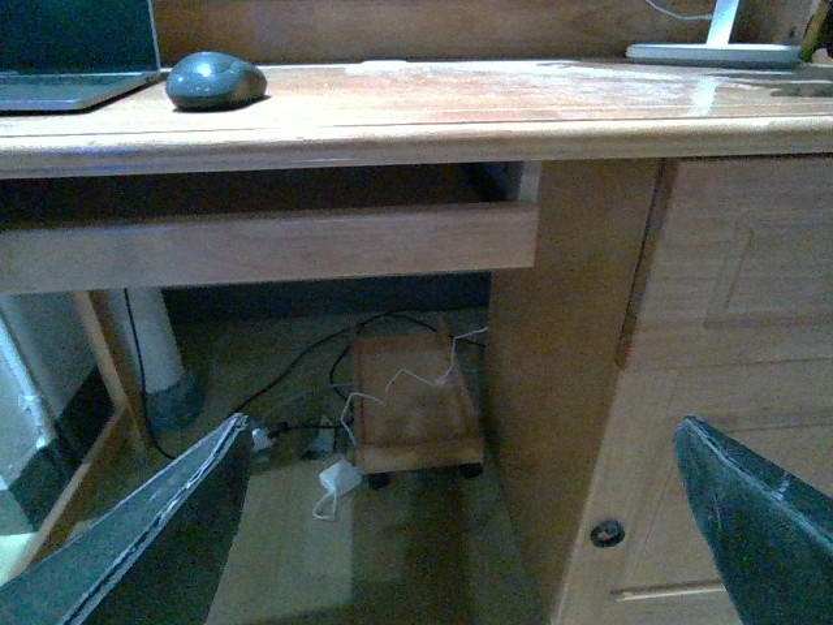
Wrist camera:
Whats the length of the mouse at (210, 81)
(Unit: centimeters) 7.8 cm
